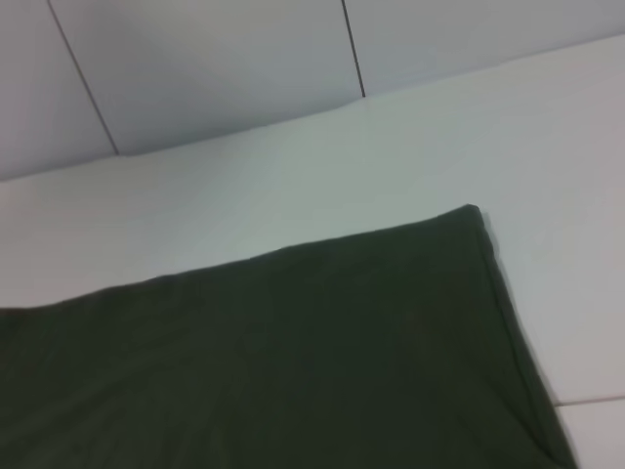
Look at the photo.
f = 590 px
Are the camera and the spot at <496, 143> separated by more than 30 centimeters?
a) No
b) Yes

b

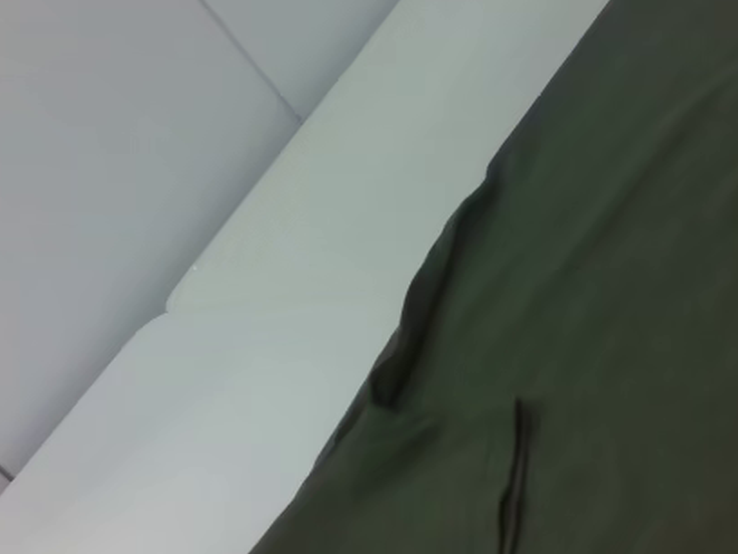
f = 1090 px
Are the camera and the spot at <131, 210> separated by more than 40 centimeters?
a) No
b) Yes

b

